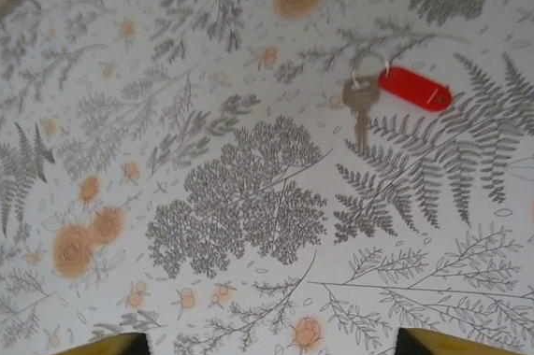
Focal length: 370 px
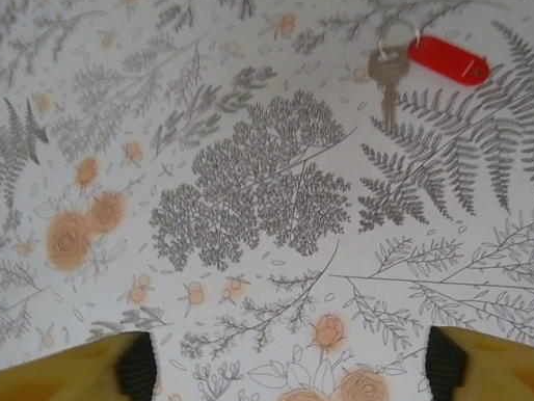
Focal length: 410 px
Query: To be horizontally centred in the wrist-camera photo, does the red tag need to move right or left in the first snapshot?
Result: left
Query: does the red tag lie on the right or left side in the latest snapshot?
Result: right
